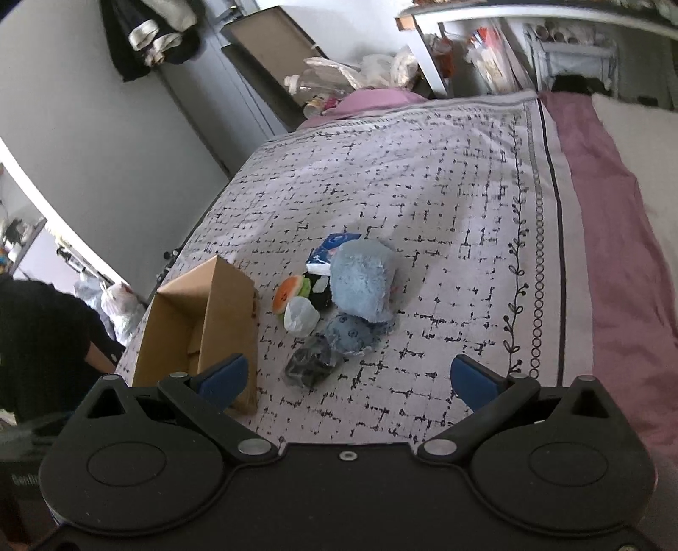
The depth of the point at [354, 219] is 46.6 centimetres.
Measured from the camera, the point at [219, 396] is 9.8 centimetres away.
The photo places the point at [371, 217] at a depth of 45.7 centimetres.
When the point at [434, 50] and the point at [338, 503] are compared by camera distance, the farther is the point at [434, 50].
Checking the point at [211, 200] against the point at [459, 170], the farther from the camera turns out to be the point at [211, 200].
